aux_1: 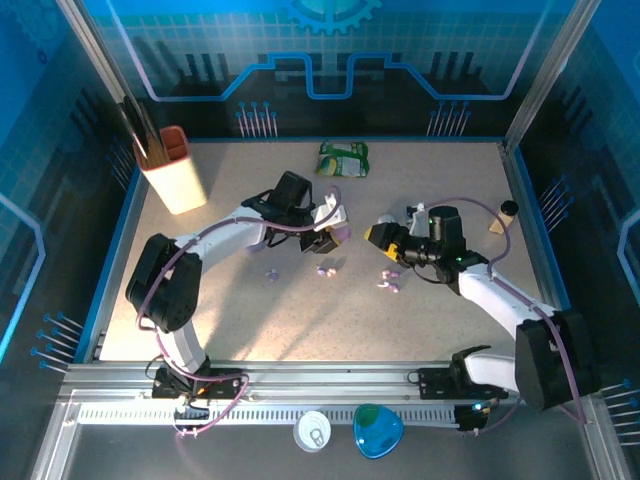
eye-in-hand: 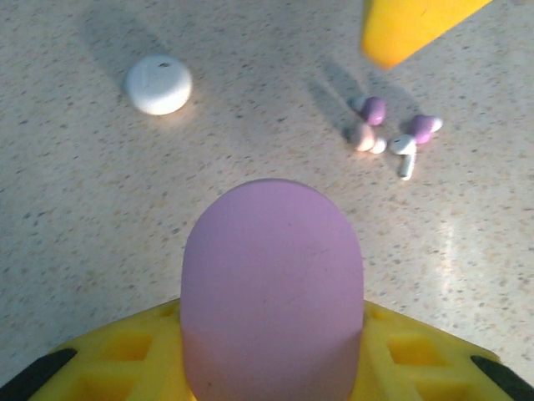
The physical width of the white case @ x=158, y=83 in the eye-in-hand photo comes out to 0.047 meters.
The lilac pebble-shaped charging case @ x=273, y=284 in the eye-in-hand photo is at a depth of 0.067 meters.
